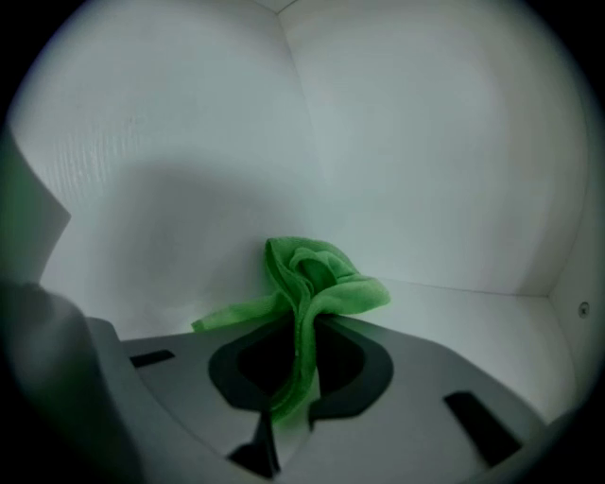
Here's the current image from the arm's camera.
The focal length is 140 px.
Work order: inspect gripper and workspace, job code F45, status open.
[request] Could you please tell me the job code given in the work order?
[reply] The job code in the work order is F45.
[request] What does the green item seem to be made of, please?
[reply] It seems to be made of soft fabric, perhaps something like microfibre or towelling.
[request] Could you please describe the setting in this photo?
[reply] It appears to be the inside corner of a plain white box or cabinet.
[request] In this picture, how far from the camera is the surface at (267,279), in inches?
[reply] roughly 4.7 inches
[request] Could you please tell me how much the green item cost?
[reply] I'm sorry, but I can't tell its price from the photo.
[request] Does the gap between the lens and the green cloth seen at (319,275) exceed 3 inches? Return a boolean.
[reply] true
[request] How far into the scene is the surface at (371,333), counting from the camera, in inches?
[reply] roughly 2.6 inches
